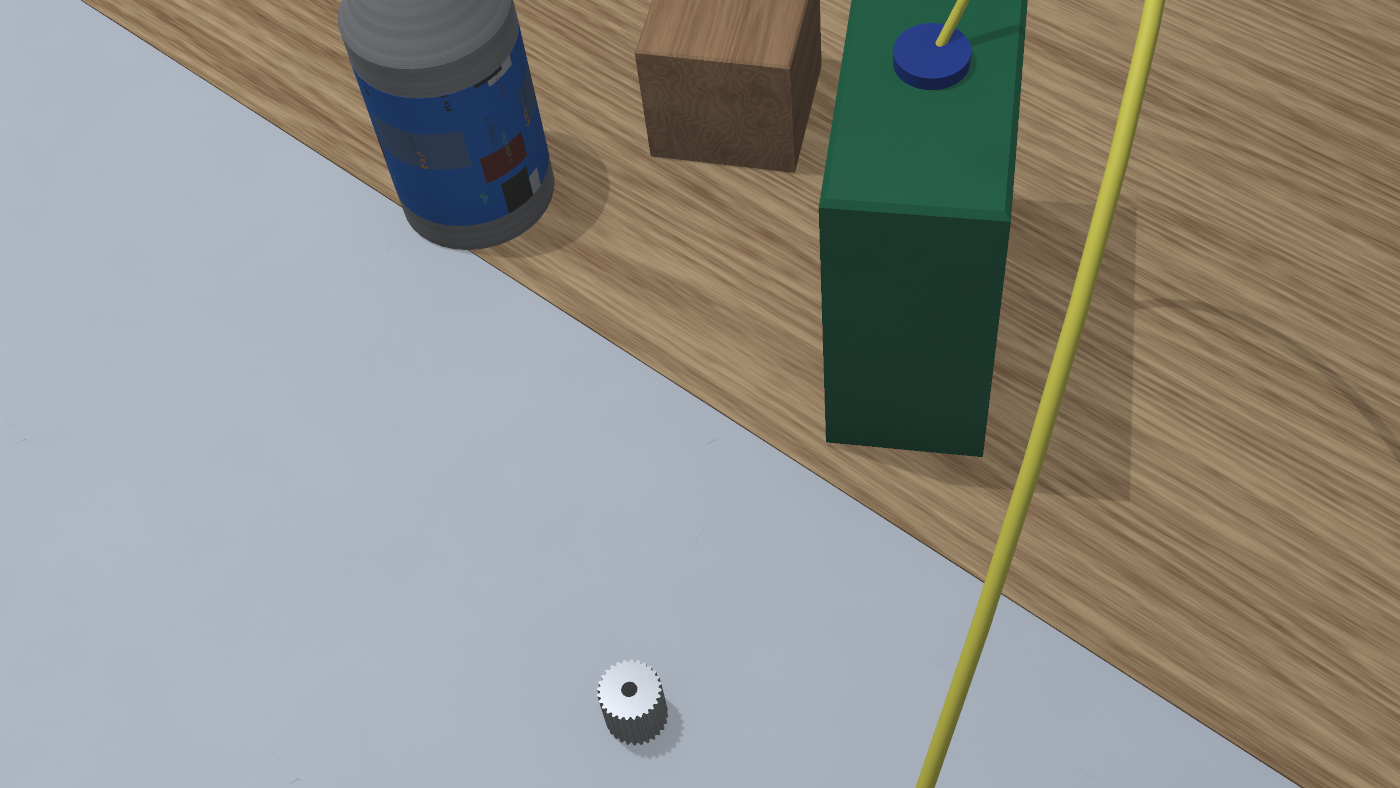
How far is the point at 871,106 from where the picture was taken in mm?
498

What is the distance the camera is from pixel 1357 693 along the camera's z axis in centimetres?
52.2

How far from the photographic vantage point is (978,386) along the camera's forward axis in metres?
0.543

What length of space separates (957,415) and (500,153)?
0.197m

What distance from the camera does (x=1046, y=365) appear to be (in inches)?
23.64

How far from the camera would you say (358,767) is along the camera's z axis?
0.536 meters

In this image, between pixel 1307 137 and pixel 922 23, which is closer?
pixel 922 23

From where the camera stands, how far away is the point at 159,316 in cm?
64.8

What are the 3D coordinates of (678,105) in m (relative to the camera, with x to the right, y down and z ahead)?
(-0.008, -0.112, 0.642)

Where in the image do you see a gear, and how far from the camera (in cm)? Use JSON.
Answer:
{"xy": [632, 702], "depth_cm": 51.8}

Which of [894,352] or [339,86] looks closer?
[894,352]

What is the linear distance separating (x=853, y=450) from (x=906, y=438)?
0.068 feet

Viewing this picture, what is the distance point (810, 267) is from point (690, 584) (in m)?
0.141

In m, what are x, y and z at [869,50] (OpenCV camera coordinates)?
(0.053, -0.106, 0.511)

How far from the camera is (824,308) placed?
0.521 meters

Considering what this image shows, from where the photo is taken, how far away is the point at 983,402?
550 mm

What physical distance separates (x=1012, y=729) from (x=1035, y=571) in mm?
57

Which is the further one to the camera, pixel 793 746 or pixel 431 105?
pixel 431 105
